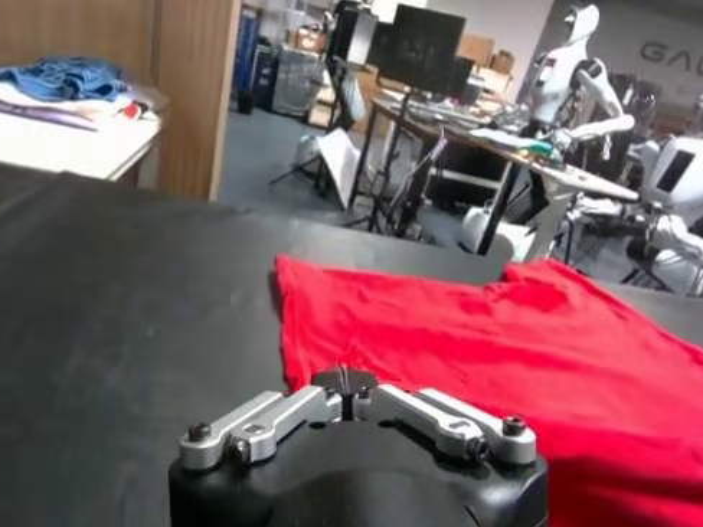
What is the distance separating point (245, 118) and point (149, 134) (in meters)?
4.62

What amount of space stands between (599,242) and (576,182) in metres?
2.55

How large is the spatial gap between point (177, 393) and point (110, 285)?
0.451 ft

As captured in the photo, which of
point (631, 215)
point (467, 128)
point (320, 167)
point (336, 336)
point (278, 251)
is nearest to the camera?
point (336, 336)

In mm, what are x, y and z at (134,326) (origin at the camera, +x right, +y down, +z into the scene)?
(-161, 47, 342)

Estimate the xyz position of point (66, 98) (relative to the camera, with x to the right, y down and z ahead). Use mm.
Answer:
(-477, -276, 762)

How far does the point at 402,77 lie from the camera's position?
215.6 cm

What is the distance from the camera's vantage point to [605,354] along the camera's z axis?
1.616 feet

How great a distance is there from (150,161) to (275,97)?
5.28 metres

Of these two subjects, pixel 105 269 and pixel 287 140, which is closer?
pixel 105 269

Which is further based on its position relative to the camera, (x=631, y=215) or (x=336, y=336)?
(x=631, y=215)

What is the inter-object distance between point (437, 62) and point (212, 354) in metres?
2.05

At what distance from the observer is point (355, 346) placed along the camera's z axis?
386 millimetres

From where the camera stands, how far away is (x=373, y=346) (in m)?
0.40

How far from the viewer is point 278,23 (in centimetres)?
627.2

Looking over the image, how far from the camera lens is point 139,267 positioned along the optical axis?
1.366ft

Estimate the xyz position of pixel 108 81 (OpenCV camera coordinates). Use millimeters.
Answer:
(-435, -326, 819)

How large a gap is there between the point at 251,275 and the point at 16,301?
0.20m

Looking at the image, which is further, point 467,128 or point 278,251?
point 467,128

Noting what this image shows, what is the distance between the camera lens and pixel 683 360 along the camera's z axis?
53.3 cm

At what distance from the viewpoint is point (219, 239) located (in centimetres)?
50.8

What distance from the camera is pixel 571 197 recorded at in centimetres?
178.7

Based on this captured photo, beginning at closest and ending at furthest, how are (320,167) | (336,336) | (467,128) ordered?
(336,336) → (467,128) → (320,167)
